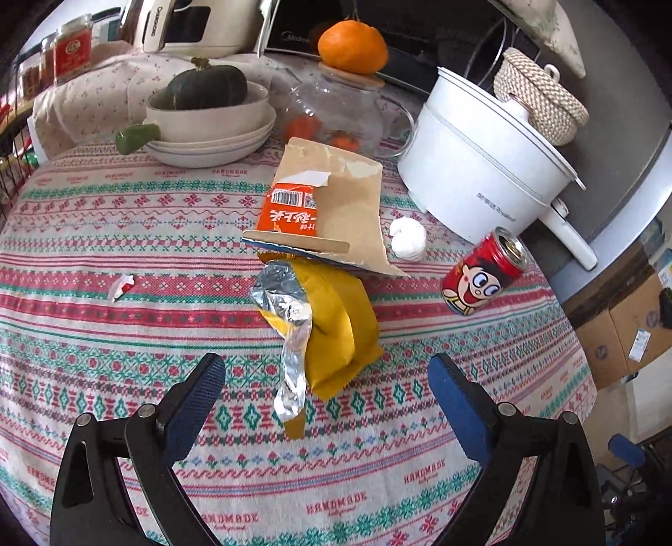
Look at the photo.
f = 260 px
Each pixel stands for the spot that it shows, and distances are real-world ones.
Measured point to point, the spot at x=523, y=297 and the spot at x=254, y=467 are 37 centimeters apart.
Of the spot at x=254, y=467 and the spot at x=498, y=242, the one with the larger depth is the spot at x=498, y=242.
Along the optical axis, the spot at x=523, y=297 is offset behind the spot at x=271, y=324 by 12 centimeters.
